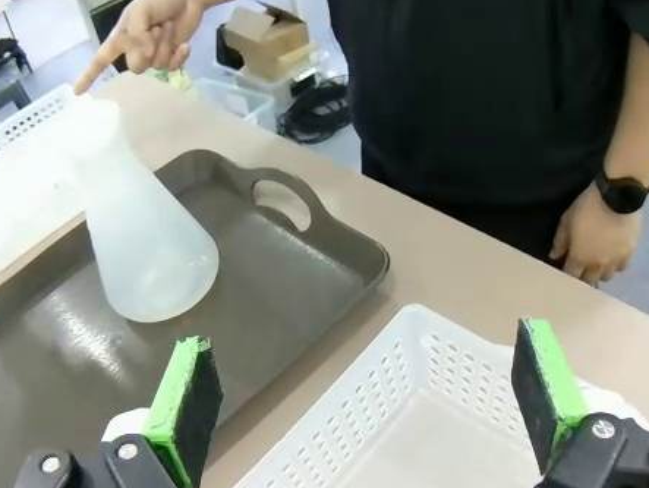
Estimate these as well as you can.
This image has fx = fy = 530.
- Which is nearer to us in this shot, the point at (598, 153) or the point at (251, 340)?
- the point at (251, 340)
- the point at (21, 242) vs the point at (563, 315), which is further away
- the point at (21, 242)
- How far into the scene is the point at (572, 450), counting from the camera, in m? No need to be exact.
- 0.08 m
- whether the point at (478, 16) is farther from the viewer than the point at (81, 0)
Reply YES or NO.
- NO
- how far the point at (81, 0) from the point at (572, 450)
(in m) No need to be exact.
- 1.84 m
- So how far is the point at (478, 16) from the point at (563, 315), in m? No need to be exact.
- 0.25 m
